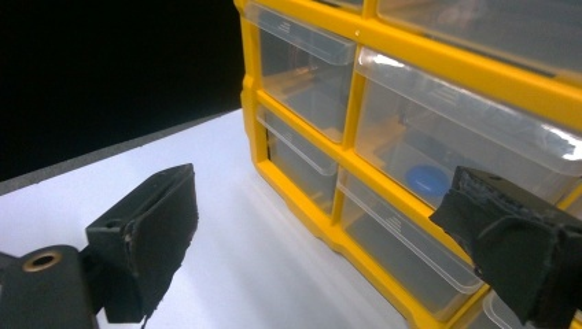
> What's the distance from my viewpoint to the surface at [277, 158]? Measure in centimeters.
The surface at [277, 158] sits about 34.3 centimeters away.
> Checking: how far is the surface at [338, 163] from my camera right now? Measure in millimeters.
The surface at [338, 163] sits about 239 millimeters away.
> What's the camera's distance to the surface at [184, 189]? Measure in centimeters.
I'd say 8.3 centimeters.
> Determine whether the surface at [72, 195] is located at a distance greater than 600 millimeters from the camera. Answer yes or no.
no
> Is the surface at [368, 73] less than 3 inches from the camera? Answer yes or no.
no
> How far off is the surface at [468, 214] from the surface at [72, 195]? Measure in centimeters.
Close to 41.3 centimeters.
